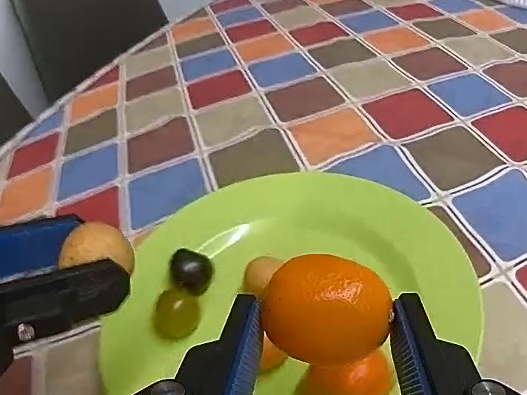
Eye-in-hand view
1. To drag a cursor across this photo from the speckled tan fruit at <95, 240> to the larger orange at <326, 306>, which way would you move the mouse, left or right?
right
2. Between the speckled tan fruit at <95, 240> and the larger orange at <326, 306>, which has the larger pixel column number, counting from the image's left edge: the larger orange at <326, 306> or the speckled tan fruit at <95, 240>?
the larger orange
3. If a gradient fades the image to black at its bottom edge, which of the speckled tan fruit at <95, 240> or the larger orange at <326, 306> would be dimmed more?
the larger orange
4. If the gripper ignored the item closer to the image's bottom edge, which of the larger orange at <326, 306> or the speckled tan fruit at <95, 240> would it pick?
the speckled tan fruit
